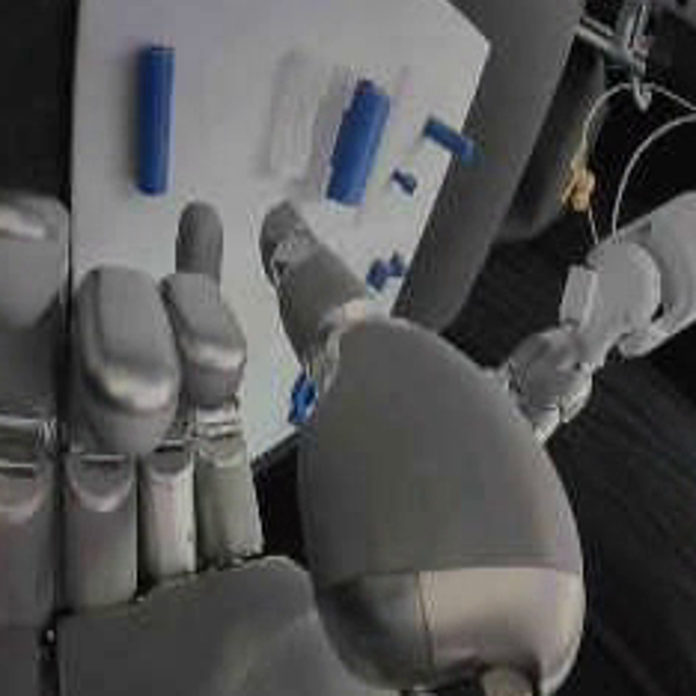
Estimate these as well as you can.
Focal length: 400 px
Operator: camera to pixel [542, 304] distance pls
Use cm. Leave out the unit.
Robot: 234.3
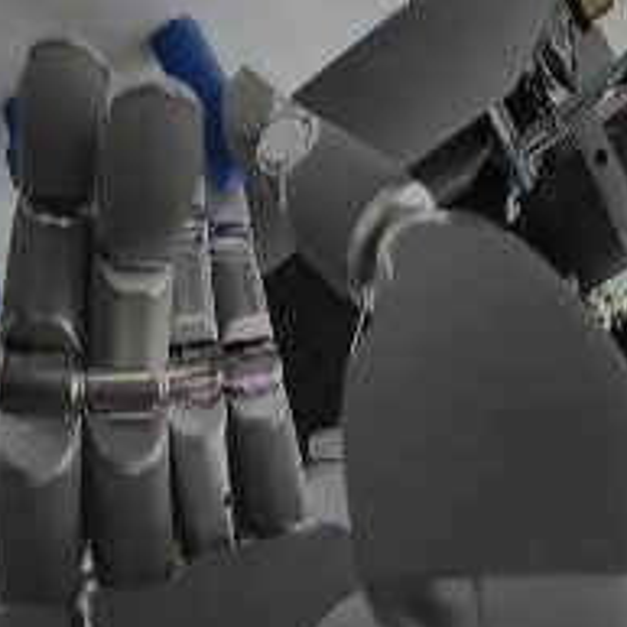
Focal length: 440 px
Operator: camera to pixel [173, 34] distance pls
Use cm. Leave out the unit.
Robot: 11.0
